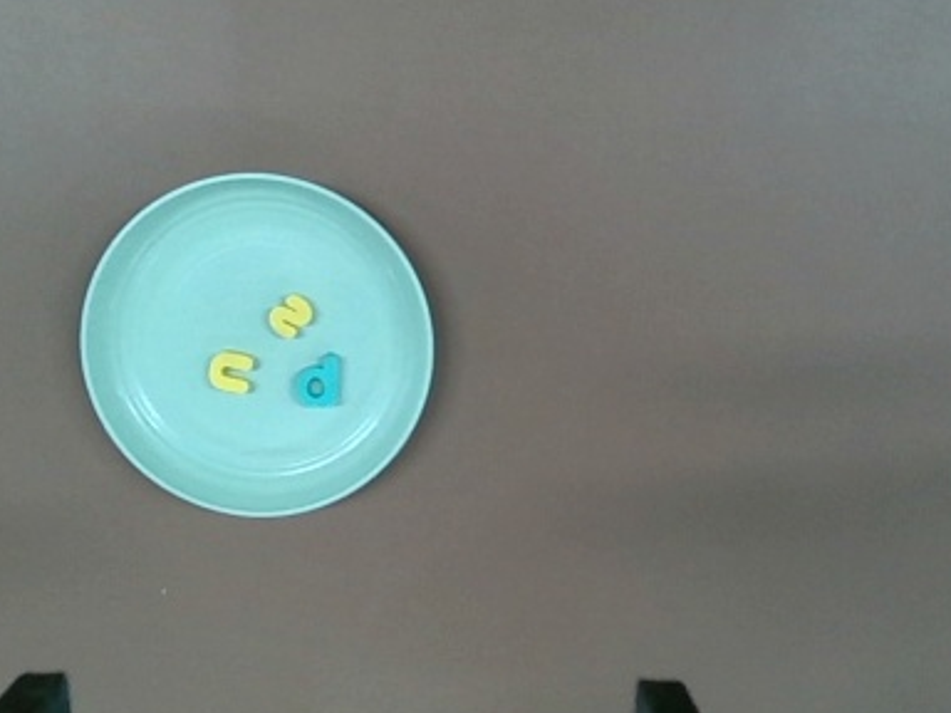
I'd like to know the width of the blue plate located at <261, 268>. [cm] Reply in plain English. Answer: Just about 19.8 centimetres.
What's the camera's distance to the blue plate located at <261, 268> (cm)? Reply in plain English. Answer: Roughly 55.3 centimetres from the viewpoint.
